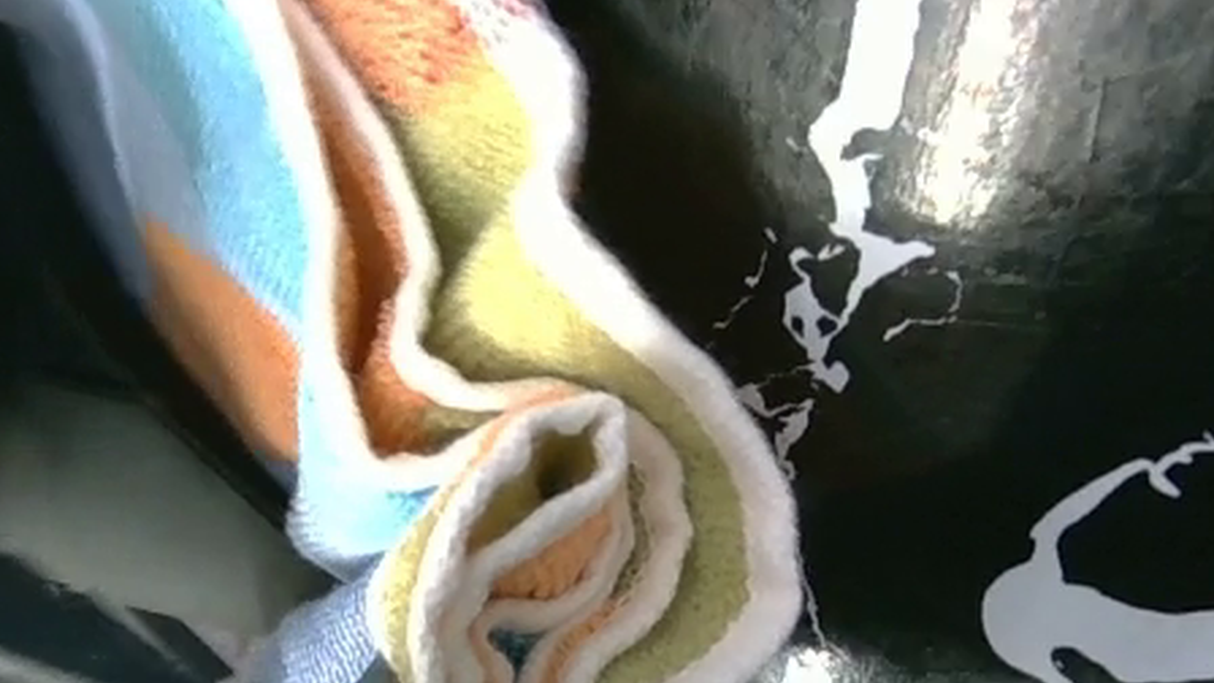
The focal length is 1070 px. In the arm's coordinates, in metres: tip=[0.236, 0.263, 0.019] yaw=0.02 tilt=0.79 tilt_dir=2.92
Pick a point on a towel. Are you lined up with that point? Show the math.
Towel: at (307, 85)
Going straight down, the gripper lands at: (572, 576)
Error right in the image ≈ -0.022 m
Error up in the image ≈ 0.072 m
Image right, in the arm's axes = (cos(yaw), sin(yaw)) = (cos(0.02), sin(0.02)) = (1.000, 0.020)
Image up, in the arm's axes = (-sin(yaw), cos(yaw)) = (-0.020, 1.000)
Move = error right * image right + error up * image up = -0.022 * (1.000, 0.020) + 0.072 * (-0.020, 1.000) = (-0.023, 0.072) m
Target = tip + move = (0.236, 0.263) + (-0.023, 0.072) = (0.213, 0.335) m
Length of the move = sqrt((-0.023)^2 + 0.072^2) = 0.076 m
Lined up (within 0.02 m)? 0.076 >= 0.02, so no
